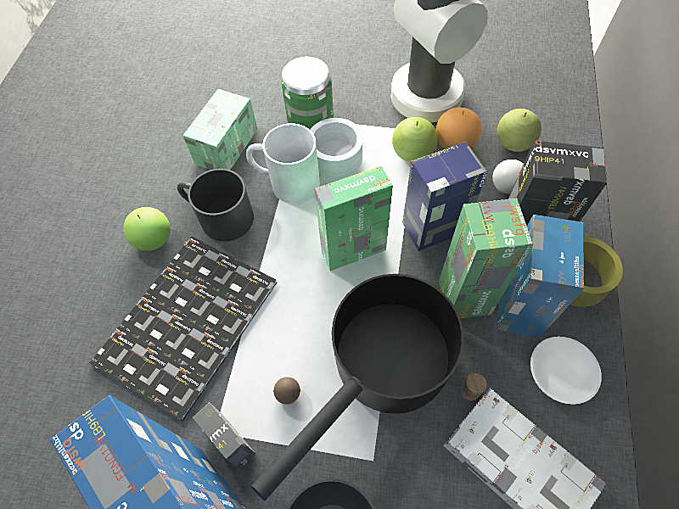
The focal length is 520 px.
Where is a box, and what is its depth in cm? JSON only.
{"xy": [559, 180], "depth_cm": 69.9}
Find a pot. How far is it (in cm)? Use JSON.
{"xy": [385, 354], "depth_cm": 74.7}
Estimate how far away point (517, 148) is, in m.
0.896
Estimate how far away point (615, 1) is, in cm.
220.2
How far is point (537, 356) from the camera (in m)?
0.730
